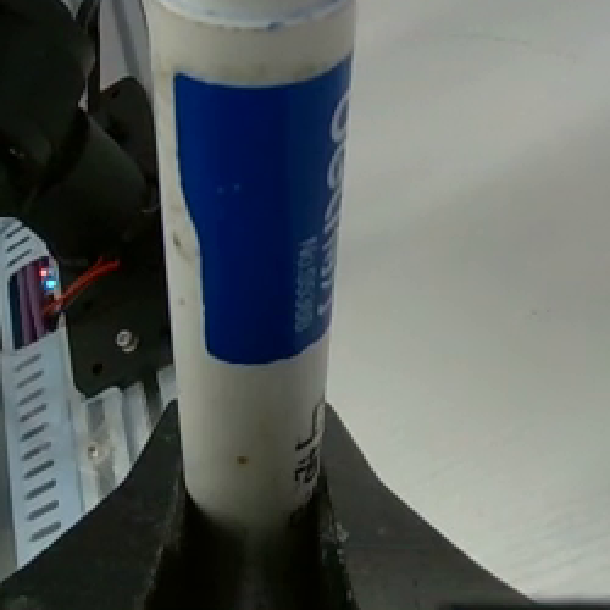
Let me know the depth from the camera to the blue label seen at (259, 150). 6.9 centimetres
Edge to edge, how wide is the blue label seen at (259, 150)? 1.2 centimetres
